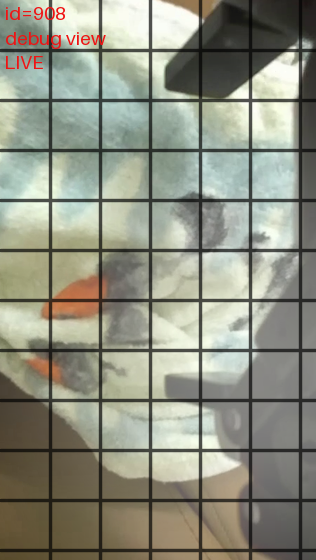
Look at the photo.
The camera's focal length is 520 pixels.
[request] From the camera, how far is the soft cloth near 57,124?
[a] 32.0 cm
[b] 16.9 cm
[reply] b
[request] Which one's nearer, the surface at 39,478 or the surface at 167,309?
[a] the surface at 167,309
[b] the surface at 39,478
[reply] a
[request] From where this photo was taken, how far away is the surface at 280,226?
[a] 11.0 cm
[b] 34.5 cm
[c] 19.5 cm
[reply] c
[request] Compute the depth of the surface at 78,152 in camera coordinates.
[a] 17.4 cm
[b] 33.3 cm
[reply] a
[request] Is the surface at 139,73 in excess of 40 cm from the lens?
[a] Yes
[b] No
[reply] b
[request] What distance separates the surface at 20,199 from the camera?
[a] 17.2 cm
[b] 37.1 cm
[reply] a
